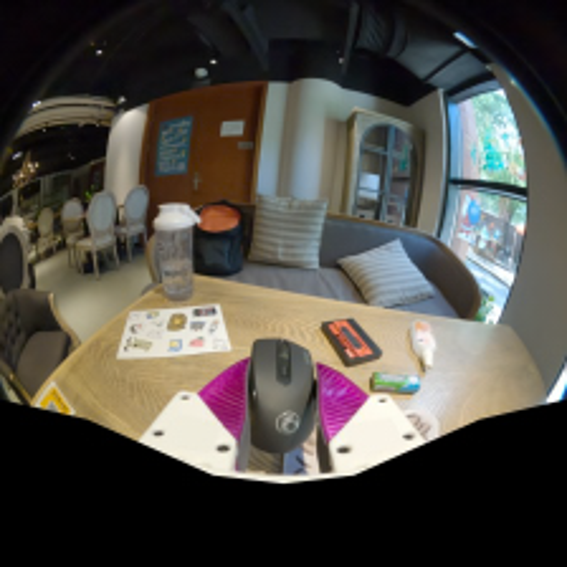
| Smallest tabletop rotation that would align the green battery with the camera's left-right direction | 16° |
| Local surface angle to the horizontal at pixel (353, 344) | 1° |
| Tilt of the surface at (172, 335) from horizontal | 0° |
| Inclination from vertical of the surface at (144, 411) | 90° |
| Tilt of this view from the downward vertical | 65° |
